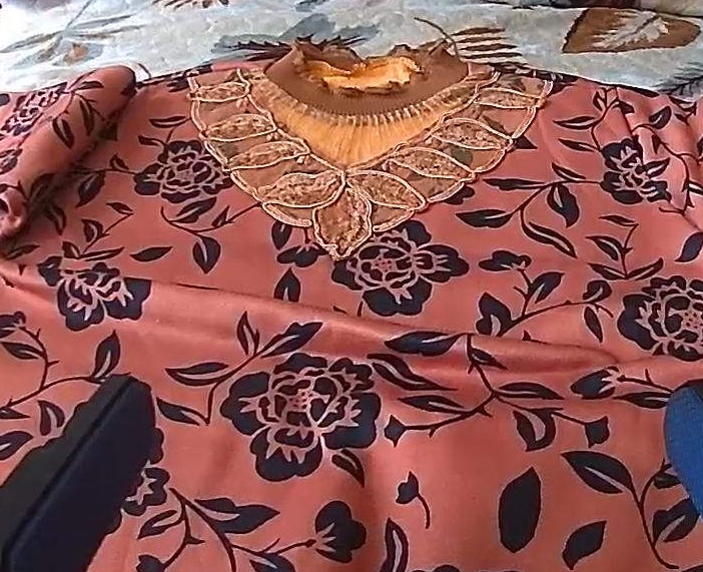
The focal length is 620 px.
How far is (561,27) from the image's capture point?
526 mm

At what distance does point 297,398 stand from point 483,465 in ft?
0.30

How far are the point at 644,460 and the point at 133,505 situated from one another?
21.7 centimetres

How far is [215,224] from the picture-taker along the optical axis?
37.1 cm

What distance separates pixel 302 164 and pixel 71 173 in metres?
0.17

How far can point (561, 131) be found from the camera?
403 mm

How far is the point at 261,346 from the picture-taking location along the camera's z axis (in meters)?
0.30

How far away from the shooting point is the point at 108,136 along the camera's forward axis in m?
0.44

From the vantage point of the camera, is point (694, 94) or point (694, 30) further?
point (694, 30)

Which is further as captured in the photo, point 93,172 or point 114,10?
point 114,10

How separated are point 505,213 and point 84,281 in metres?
0.25

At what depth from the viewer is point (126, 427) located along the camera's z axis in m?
0.11

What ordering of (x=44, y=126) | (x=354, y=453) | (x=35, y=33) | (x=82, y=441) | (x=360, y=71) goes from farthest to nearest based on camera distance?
1. (x=35, y=33)
2. (x=360, y=71)
3. (x=44, y=126)
4. (x=354, y=453)
5. (x=82, y=441)

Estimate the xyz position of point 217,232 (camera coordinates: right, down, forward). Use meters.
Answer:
(-0.081, -0.031, 0.366)

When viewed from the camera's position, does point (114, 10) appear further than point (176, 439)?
Yes

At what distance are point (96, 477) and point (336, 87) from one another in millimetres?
391

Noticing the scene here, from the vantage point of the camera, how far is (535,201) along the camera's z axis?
1.199 ft

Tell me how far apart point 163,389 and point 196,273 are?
0.08 meters

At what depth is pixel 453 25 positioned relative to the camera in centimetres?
52.2

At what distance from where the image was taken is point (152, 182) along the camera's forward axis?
0.40m

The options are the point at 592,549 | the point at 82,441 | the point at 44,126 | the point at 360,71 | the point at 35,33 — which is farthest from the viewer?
the point at 35,33

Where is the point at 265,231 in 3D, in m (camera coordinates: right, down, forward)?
(-0.051, -0.032, 0.365)

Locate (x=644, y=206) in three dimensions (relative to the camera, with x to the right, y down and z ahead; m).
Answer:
(0.184, -0.046, 0.352)
